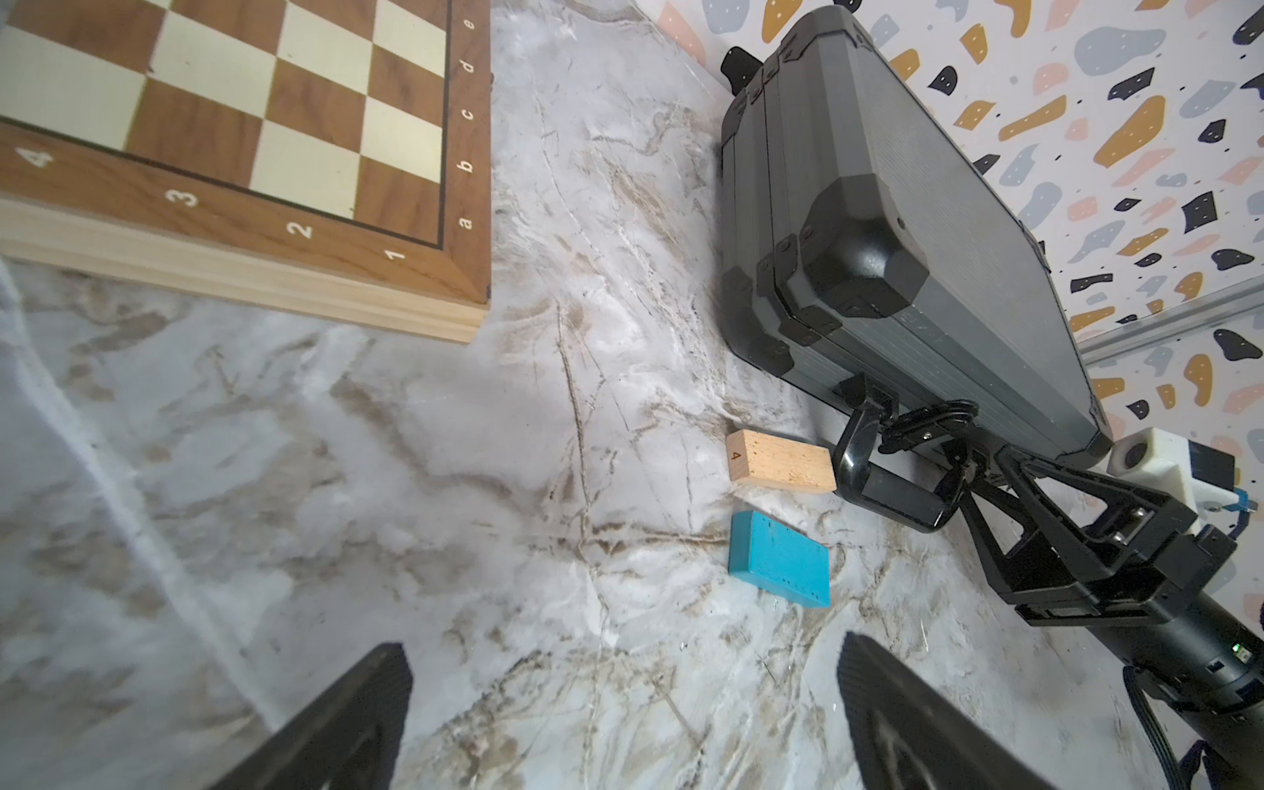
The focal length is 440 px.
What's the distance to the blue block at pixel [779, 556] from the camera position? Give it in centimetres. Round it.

22cm.

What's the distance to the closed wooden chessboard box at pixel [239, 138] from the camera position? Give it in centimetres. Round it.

13cm.

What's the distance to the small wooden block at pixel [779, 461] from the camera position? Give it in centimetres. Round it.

25cm.

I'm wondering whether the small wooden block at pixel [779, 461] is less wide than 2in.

Yes.

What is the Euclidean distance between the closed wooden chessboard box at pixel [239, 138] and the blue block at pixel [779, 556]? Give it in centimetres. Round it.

26cm.

